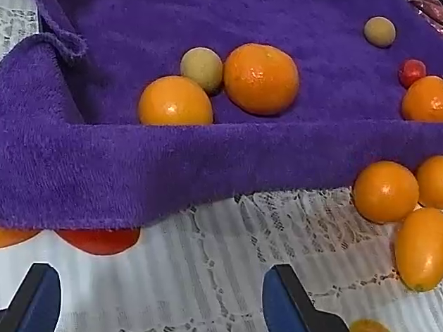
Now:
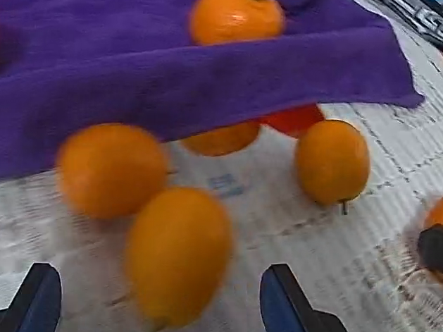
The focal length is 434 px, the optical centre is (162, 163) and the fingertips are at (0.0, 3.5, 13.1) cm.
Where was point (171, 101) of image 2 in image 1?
[410, 156]
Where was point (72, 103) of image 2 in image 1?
[368, 147]
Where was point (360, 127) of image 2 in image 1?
out of view
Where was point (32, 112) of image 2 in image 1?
[352, 149]
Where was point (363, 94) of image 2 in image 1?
out of view
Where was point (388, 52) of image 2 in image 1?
out of view
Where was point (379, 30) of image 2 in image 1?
out of view
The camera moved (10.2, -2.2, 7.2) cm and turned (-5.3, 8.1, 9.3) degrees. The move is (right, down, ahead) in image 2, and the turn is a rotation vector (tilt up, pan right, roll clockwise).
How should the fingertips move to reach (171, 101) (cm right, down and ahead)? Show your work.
Same point in image 1: (410, 156)
Lens distortion: too large to triangulate
Estimated depth ≈ 16.1 cm
Right of the camera = (x − centre x) × depth / focal length = (171 − 162) × 16.1 / 434 = 0.3 cm
Down from the camera = (y − centre y) × depth / focal length = (101 − 163) × 16.1 / 434 = -2.3 cm
Offset = (right, down, depth) − fingertips = (0.3, -2.3, 16.1) − (0.0, 3.5, 13.1) = (0.3, -5.8, 3.0) cm
Between the fingers? no
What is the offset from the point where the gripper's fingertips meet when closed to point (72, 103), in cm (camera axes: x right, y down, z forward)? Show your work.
Same point in image 1: (368, 147)
Lens distortion: too large to triangulate
Estimated depth ≈ 14.0 cm
Right of the camera = (x − centre x) × depth / focal length = (72 − 162) × 14.0 / 434 = -2.9 cm
Down from the camera = (y − centre y) × depth / focal length = (103 − 163) × 14.0 / 434 = -1.9 cm
Offset = (right, down, depth) − fingertips = (-2.9, -1.9, 14.0) − (0.0, 3.5, 13.1) = (-2.9, -5.4, 0.9) cm
Between the fingers? no
